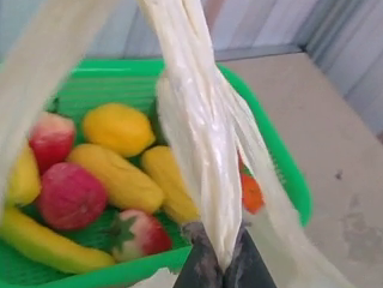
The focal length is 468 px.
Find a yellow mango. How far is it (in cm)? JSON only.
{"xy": [117, 128], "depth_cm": 55.3}
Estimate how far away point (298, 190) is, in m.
0.552
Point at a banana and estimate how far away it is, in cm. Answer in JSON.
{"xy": [53, 243], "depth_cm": 45.3}
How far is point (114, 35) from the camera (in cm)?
70.9
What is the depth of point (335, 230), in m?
0.658
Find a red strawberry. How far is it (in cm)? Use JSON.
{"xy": [71, 195], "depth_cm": 46.2}
